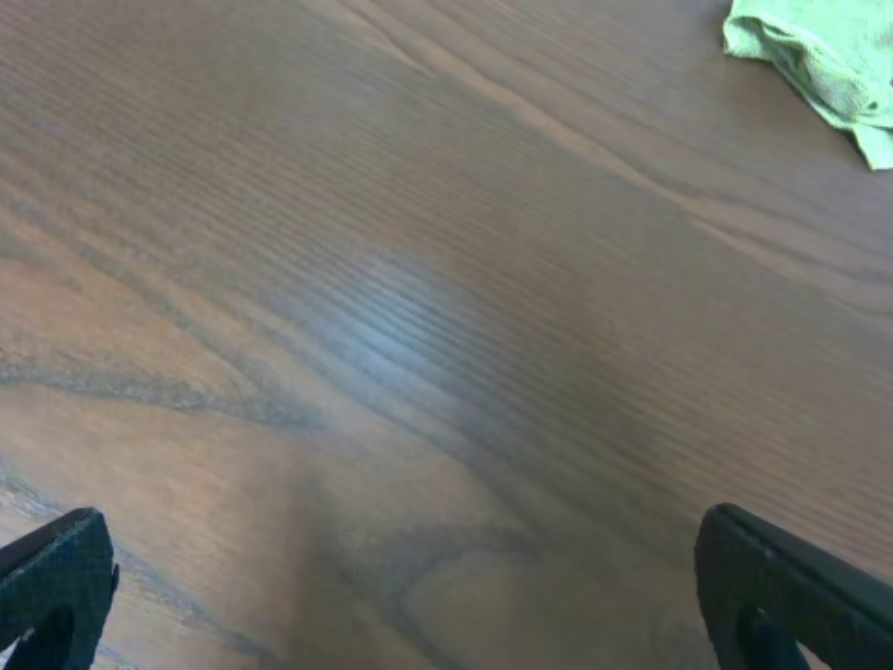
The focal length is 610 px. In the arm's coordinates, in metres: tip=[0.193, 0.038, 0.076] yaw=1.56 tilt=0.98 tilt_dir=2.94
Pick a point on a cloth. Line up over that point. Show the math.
Cloth: pixel (836, 43)
Going straight down, the gripper lands at: (312, 608)
Offset right in the picture: about 0.281 m
Offset up in the picture: about 0.308 m
Picture right, in the arm's axes = (cos(yaw), sin(yaw)) = (cos(1.56), sin(1.56)) = (0.011, 1.000)
Picture up, in the arm's axes = (-sin(yaw), cos(yaw)) = (-1.000, 0.011)
Move = offset right * picture right + offset up * picture up = 0.281 * (0.011, 1.000) + 0.308 * (-1.000, 0.011) = (-0.305, 0.284) m
Goal = tip + move = (0.193, 0.038) + (-0.305, 0.284) = (-0.112, 0.322) m
Length of the move = sqrt((-0.305)^2 + 0.284^2) = 0.417 m
Lined up before moving (within 0.02 m)? 0.417 >= 0.02, so no
